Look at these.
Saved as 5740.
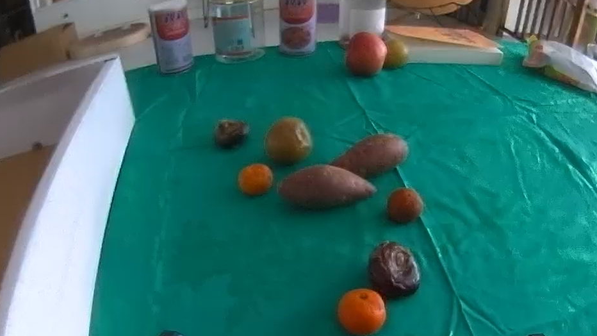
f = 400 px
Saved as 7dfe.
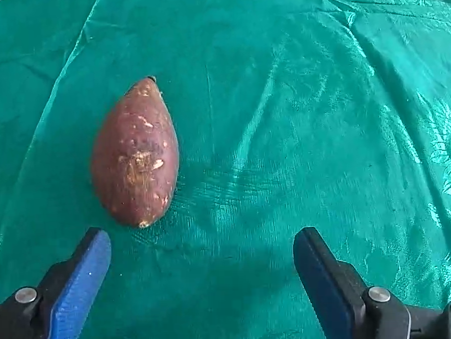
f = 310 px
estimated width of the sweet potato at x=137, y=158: 3.9 centimetres
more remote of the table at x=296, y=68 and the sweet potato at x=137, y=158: The table
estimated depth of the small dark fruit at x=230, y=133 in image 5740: 41.3 centimetres
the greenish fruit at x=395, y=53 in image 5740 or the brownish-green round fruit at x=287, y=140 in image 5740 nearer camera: The brownish-green round fruit
